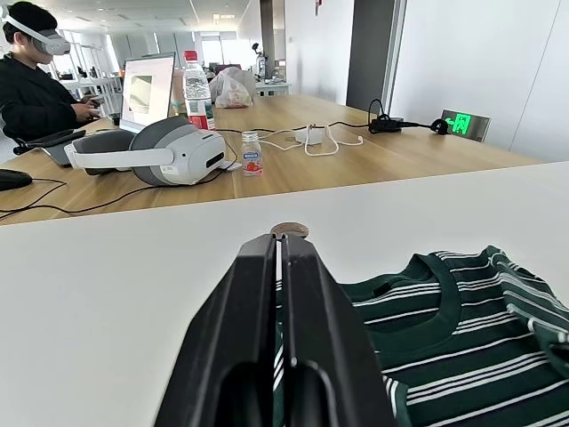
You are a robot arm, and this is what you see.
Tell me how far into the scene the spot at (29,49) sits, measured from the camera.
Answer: 1030 millimetres
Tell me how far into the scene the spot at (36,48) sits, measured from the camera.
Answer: 1039 millimetres
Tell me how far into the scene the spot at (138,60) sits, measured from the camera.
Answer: 760 millimetres
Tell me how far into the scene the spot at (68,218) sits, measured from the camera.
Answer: 413 millimetres
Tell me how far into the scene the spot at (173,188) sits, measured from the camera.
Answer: 515 millimetres
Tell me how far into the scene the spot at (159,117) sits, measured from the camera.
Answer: 712 millimetres
